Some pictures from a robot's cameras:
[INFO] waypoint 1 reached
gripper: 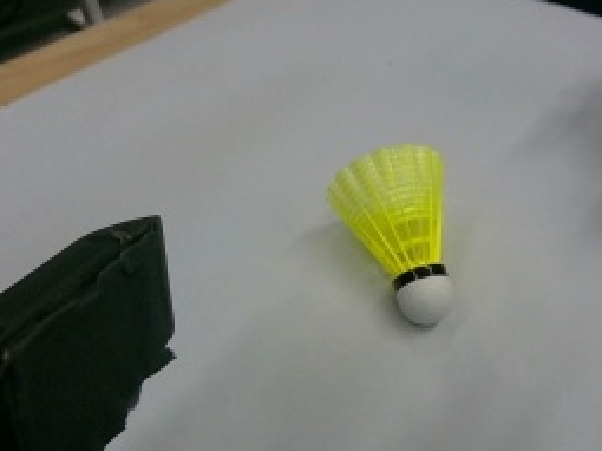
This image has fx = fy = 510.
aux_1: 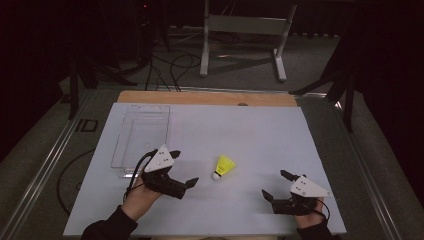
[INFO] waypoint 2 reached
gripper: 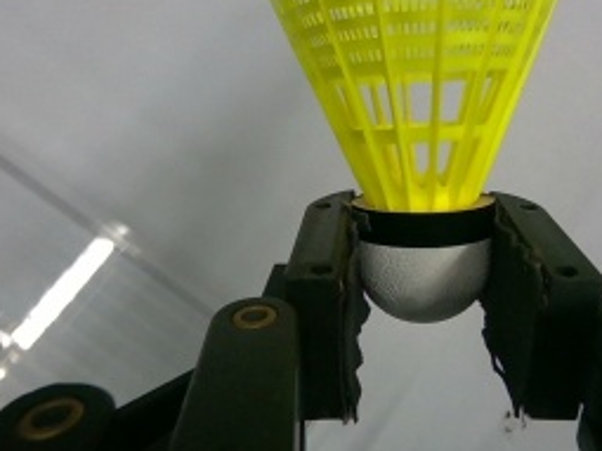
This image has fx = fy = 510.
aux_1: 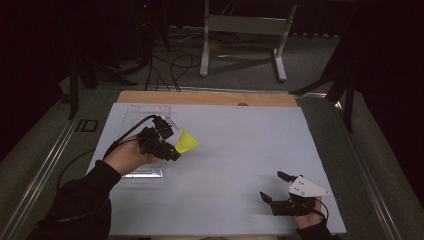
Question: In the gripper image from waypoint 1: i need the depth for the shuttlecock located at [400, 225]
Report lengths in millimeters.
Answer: 240 millimetres

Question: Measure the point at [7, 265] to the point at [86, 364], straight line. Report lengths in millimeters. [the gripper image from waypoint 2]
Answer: 56 millimetres

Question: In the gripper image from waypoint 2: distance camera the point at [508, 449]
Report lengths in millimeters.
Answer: 229 millimetres

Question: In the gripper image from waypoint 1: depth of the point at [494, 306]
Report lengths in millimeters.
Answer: 248 millimetres

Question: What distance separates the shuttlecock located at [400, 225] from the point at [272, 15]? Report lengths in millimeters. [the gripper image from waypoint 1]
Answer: 310 millimetres

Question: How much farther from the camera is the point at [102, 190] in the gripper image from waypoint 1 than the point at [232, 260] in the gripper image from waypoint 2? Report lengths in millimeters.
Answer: 79 millimetres

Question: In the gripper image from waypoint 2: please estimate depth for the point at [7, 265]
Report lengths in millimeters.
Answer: 247 millimetres

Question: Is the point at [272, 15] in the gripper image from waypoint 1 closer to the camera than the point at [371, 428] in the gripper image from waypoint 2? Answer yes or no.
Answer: no

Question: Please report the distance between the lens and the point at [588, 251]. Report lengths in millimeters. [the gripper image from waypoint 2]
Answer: 237 millimetres

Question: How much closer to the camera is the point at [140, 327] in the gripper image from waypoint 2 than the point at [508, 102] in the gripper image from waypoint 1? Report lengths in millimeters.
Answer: 122 millimetres

